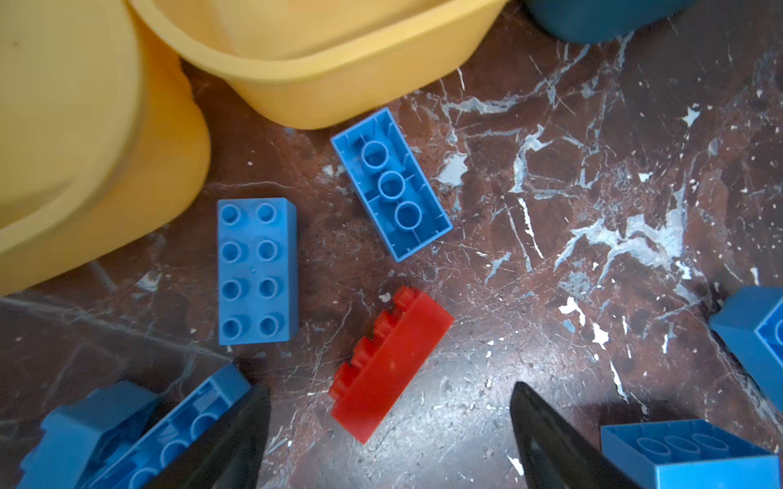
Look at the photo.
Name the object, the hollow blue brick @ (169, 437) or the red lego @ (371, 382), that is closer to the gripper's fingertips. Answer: The red lego
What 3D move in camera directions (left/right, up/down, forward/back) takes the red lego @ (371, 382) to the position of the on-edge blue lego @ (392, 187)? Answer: Right 0.010 m / up 0.083 m / forward 0.021 m
